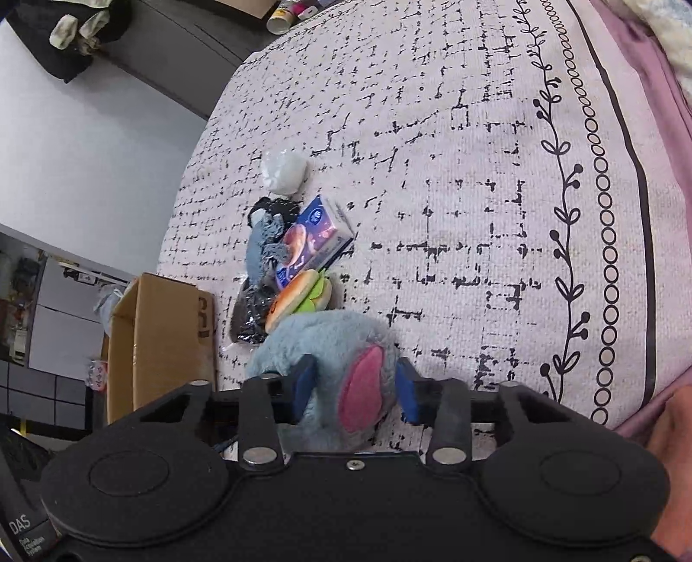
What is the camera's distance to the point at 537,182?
16.3 centimetres

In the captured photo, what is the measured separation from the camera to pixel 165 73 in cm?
106.0

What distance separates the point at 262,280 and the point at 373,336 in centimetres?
12.9

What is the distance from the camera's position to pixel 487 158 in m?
0.180

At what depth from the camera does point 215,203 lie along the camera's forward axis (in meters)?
0.420

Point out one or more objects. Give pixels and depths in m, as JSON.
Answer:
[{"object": "pink ear", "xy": [361, 394], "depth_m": 0.142}]

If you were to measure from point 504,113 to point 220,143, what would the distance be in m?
0.449

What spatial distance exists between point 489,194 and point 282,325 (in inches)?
5.50

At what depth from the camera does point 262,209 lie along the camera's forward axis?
288 millimetres

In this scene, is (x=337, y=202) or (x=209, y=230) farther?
(x=209, y=230)

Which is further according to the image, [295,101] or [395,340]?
[295,101]

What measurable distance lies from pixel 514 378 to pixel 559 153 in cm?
13.6

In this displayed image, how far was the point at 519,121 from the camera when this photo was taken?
0.559ft

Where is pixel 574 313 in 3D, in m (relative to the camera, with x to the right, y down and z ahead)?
(0.114, 0.015, 0.140)

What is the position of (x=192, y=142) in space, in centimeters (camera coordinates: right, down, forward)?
(-82.3, -71.9, 137.2)

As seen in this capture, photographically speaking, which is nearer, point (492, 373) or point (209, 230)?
point (492, 373)

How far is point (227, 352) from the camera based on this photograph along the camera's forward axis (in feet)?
1.024

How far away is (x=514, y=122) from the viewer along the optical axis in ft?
0.563
